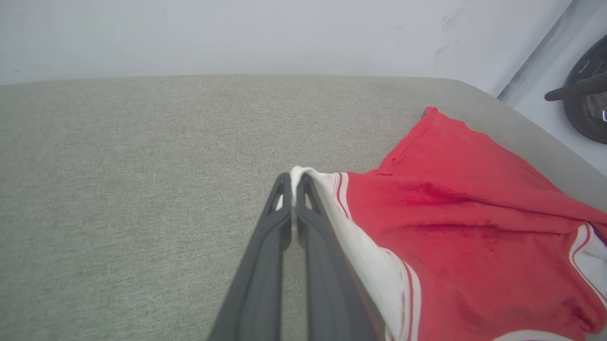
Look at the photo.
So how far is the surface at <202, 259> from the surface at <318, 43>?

0.588 m

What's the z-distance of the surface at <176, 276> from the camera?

0.162 m

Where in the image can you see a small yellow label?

small yellow label not visible

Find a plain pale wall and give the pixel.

<237, 33>

